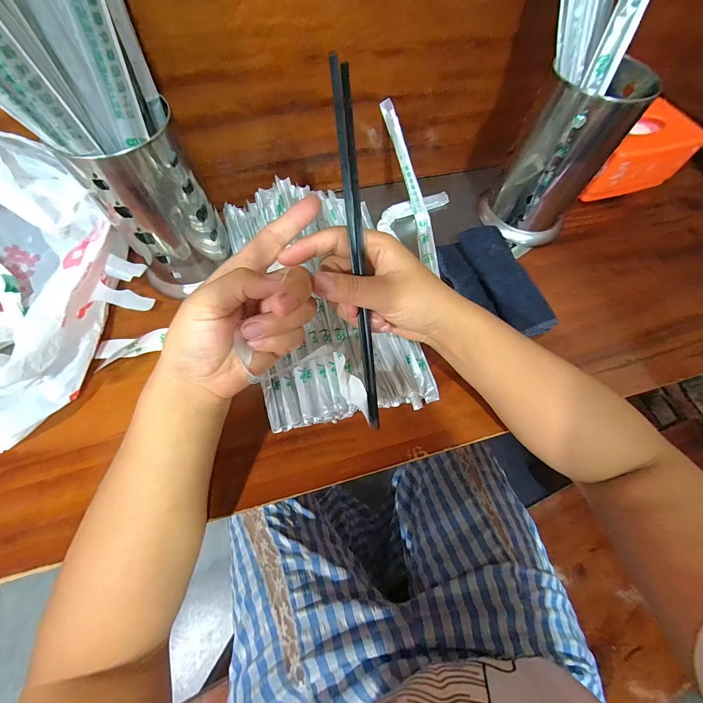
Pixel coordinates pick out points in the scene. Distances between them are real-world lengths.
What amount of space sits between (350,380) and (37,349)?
0.252 meters

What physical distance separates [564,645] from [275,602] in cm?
36.3

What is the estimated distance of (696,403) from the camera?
2.341ft

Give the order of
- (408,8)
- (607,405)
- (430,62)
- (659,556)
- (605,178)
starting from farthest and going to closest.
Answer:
(605,178) → (430,62) → (408,8) → (607,405) → (659,556)

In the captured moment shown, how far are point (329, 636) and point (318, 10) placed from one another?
2.212 ft

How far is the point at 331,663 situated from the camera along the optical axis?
1.191 ft

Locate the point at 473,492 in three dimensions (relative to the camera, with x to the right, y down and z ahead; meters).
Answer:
(0.190, 0.220, 0.482)

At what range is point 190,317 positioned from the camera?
194mm

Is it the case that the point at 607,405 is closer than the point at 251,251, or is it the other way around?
the point at 251,251

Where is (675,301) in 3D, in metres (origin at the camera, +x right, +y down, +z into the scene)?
(0.493, -0.076, 0.473)

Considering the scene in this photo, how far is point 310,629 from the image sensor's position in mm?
389

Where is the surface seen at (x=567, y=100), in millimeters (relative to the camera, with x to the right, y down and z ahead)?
(210, -245, 303)

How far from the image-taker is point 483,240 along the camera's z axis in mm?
376

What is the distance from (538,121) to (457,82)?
111 mm

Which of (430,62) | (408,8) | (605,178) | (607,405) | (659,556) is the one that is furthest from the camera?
(605,178)

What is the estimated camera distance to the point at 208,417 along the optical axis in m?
0.235

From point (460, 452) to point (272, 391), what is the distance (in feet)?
1.216

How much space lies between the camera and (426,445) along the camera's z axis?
12.18 inches

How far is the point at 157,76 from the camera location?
0.289 m

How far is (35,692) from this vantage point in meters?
0.199

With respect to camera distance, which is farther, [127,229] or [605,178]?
[605,178]

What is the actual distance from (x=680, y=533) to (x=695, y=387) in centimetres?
73.7

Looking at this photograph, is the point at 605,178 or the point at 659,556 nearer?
the point at 659,556
